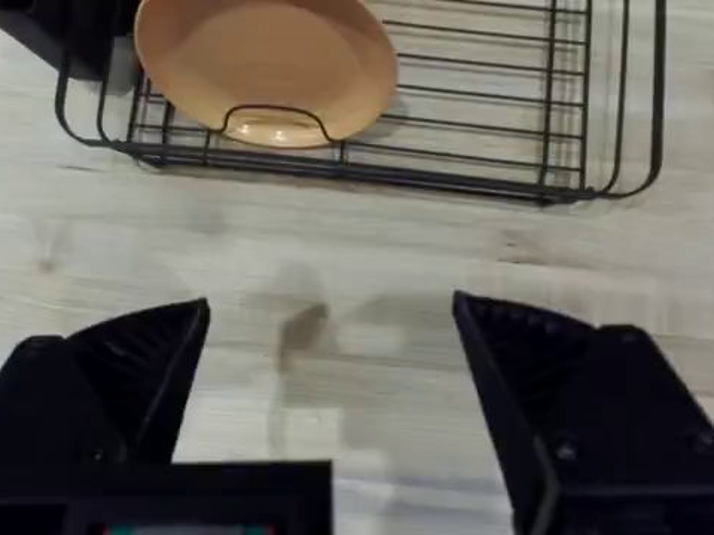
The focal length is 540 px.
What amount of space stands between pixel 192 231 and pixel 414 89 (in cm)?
22.4

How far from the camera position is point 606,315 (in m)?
0.45

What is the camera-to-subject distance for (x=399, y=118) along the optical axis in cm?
46.6

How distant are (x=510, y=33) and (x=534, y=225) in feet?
0.56

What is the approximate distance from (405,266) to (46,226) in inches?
11.83

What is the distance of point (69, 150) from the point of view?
44.9cm

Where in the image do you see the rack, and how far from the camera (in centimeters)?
(512, 141), 46.7 centimeters

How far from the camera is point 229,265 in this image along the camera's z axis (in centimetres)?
44.3

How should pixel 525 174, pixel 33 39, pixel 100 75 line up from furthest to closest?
1. pixel 525 174
2. pixel 100 75
3. pixel 33 39

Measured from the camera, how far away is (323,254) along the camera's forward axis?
447 millimetres

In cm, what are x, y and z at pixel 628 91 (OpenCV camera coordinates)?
(23.1, -15.1, 47.8)

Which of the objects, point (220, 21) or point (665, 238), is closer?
point (220, 21)

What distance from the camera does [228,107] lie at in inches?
16.61

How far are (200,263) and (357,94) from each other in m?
0.18

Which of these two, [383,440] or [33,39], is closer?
[33,39]

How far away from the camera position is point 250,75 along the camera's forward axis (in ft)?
1.32

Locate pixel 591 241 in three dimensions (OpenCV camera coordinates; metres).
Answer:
(0.192, -0.022, 0.460)

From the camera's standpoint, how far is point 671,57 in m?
0.48

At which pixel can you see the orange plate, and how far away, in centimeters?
(265, 67), 39.6 centimeters
